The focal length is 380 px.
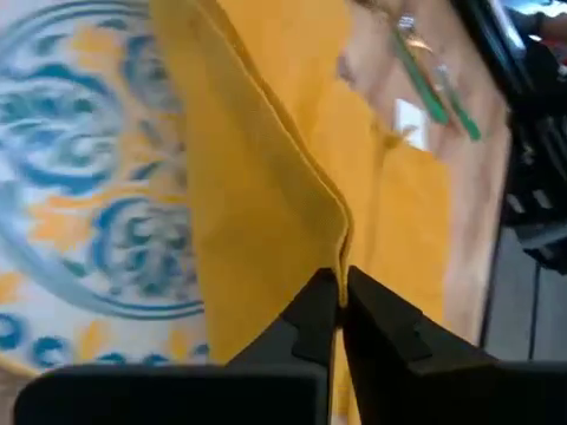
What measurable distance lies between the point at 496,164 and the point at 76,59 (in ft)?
1.570

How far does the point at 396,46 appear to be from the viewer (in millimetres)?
371

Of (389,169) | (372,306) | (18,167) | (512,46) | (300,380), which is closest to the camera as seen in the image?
(300,380)

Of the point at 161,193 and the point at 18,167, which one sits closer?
the point at 18,167

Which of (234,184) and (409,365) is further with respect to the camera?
(234,184)

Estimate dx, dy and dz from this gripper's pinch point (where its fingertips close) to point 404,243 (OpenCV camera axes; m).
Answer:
(0.086, 0.006, 0.209)

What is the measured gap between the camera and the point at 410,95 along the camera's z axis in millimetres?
373

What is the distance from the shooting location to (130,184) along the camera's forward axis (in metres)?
0.173

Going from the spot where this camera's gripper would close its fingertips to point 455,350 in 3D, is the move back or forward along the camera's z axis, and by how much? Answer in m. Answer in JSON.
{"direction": "back", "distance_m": 0.050}

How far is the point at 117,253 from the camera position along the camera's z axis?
16.2 centimetres

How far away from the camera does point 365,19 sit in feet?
1.128

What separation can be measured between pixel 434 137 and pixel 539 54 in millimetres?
356

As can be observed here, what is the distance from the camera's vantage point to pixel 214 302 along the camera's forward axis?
0.166 meters

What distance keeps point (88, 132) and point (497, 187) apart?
0.466 m

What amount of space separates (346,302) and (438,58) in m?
0.423

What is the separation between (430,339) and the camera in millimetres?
62

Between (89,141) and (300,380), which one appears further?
(89,141)

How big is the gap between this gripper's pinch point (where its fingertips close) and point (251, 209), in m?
0.056

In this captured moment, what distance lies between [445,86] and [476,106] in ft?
0.255

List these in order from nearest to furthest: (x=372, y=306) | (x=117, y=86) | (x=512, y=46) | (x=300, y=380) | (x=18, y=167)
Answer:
(x=300, y=380) → (x=372, y=306) → (x=18, y=167) → (x=117, y=86) → (x=512, y=46)

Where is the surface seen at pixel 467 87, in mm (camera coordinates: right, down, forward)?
(229, -155, 464)

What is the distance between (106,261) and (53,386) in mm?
134

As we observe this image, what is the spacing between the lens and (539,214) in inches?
25.74

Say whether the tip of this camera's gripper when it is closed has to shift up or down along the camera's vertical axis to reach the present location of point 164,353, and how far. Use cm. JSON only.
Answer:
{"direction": "down", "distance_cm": 4.0}

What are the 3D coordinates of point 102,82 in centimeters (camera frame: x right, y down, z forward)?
(-8.1, -5.8, 17.5)

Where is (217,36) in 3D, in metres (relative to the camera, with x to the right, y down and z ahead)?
(-0.027, -0.074, 0.161)

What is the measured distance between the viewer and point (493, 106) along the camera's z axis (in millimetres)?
508
